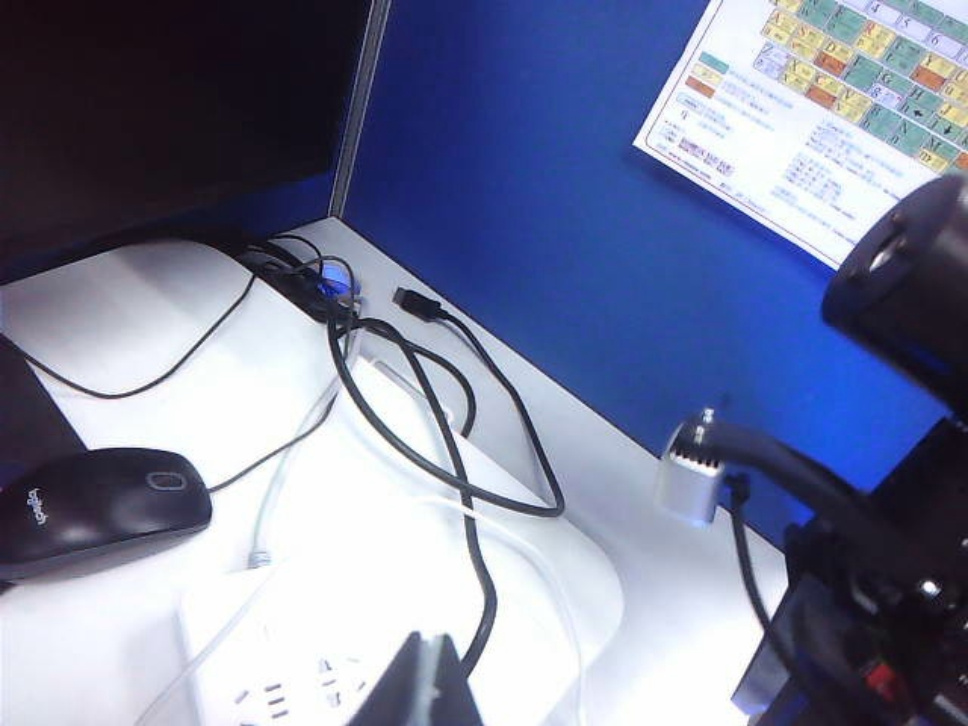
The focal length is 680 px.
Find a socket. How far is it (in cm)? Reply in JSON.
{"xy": [289, 672], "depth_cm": 33.2}
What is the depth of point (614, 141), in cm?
53.1
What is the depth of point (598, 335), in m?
0.628
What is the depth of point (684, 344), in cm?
58.1
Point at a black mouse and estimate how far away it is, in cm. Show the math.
Pixel: (106, 507)
Opposite edges: (80, 452), (112, 566)
Span in pixels = sqrt((112 - 80)^2 + (566 - 452)^2) = 118 px
True span: about 6.3 cm
Distance from the camera = focal length * true span / span in pixels = 680 * 6.3 / 118 = 36.3 cm
